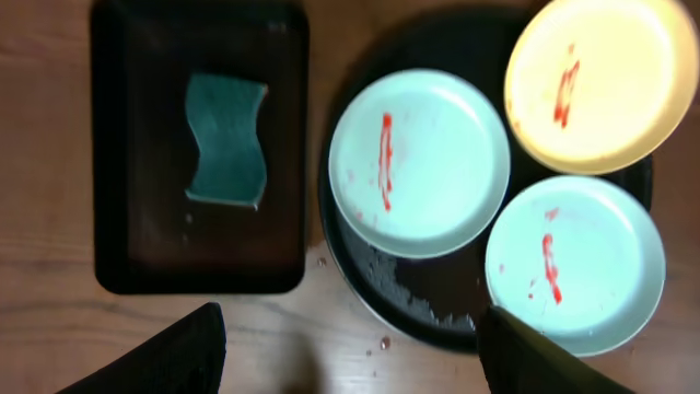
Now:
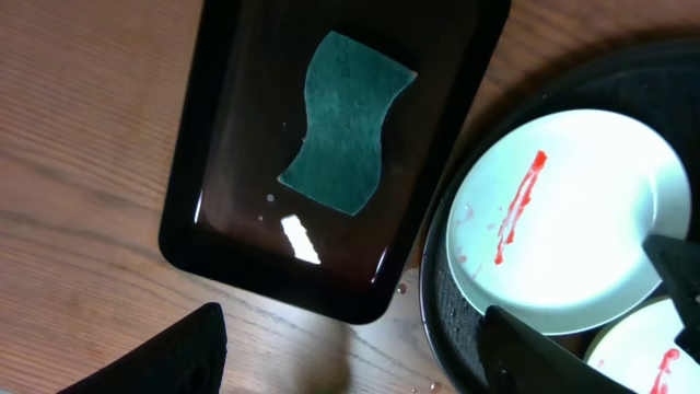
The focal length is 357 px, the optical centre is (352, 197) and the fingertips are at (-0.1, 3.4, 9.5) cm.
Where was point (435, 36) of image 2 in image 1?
[273, 58]
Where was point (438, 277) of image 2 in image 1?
[346, 241]
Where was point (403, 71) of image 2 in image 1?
[254, 85]
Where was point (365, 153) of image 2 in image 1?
[248, 152]
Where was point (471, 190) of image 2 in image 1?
[345, 158]
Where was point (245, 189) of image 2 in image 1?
[165, 216]
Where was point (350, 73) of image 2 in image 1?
[216, 98]
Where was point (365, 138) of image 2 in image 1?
[245, 141]
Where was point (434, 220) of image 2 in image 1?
[322, 189]
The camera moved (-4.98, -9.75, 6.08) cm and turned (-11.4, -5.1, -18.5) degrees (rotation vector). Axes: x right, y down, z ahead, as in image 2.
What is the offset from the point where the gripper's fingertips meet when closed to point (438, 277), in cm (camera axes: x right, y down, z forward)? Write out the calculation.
Same point in image 1: (346, 241)
Lens distortion: small
Without the rotation = (346, 241) rotated by (11.4, 5.1, 18.5) degrees = (375, 172)
Shift in y = 172 - 277 = -105 px
Pixels from centre = 172 - 197 = -25 px
Depth = (focal length × move down - pixels from centre × move ahead) / shift = (357 × (-9.75) - (-25) × 6.08) / (-105) = (-3480.75 - (-152)) / (-105) = -3328.75 / (-105) = 31.7 cm
Right of the camera = (x - centre x) × depth / focal length = (438 - 352) × 31.7 / 357 = 7.6 cm
Down from the camera = (y - centre y) × depth / focal length = (277 - 197) × 31.7 / 357 = 7.1 cm
From the fingertips = (right, down, depth) - fingertips = (7.6, 7.1, 31.7) - (-0.1, 3.4, 9.5) = (7.7, 3.7, 22.2) cm
Would closing now pinch that exact spot? no
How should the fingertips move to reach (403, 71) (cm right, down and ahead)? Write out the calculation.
Same point in image 1: (254, 85)
Lens distortion: small
Without the rotation = (254, 85) rotated by (11.4, 5.1, 18.5) degrees = (335, -19)
Shift in y = -19 - 71 = -90 px
Pixels from centre = -19 - 197 = -216 px
Depth = (focal length × move down - pixels from centre × move ahead) / shift = (357 × (-9.75) - (-216) × 6.08) / (-90) = (-3480.75 - (-1313.28)) / (-90) = -2167.47 / (-90) = 24.1 cm
Right of the camera = (x - centre x) × depth / focal length = (403 - 352) × 24.1 / 357 = 3.4 cm
Down from the camera = (y - centre y) × depth / focal length = (71 - 197) × 24.1 / 357 = -8.5 cm
From the fingertips = (right, down, depth) - fingertips = (3.4, -8.5, 24.1) - (-0.1, 3.4, 9.5) = (3.5, -11.9, 14.6) cm
Would closing now pinch that exact spot? no
